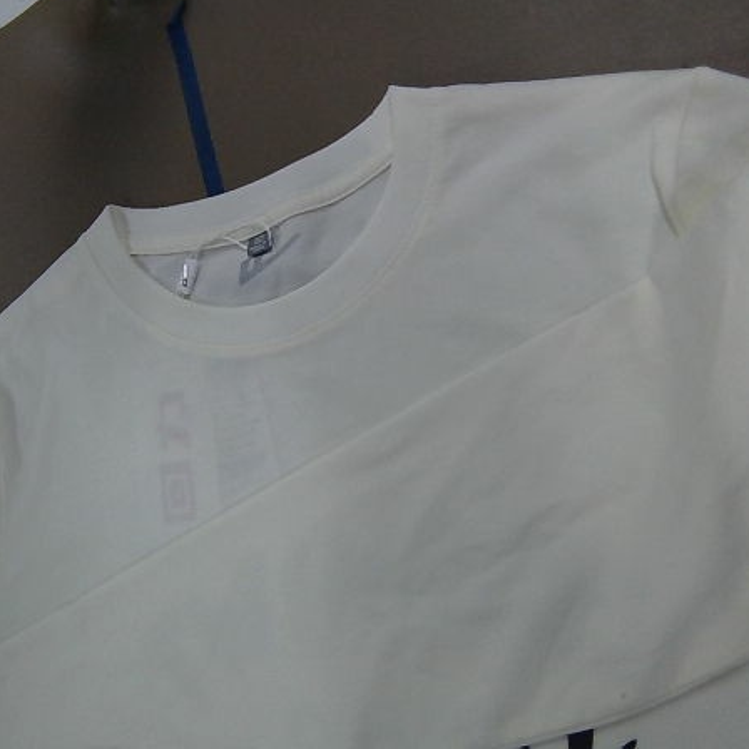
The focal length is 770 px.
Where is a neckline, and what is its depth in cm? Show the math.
Position in the image: (393, 139)
Edges: (127, 305), (429, 178)
Span in the image = √((429 - 127)² + (305 - 178)²) = 328 px
Physical span ≈ 17.4 cm
Distance = focal length · physical span / span in the image = 770 · 17.4 / 328 = 40.8 cm
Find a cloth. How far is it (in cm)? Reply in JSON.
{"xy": [452, 468], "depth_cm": 34.4}
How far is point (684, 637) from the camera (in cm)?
29.8
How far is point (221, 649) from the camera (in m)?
0.371
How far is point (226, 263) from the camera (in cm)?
40.3
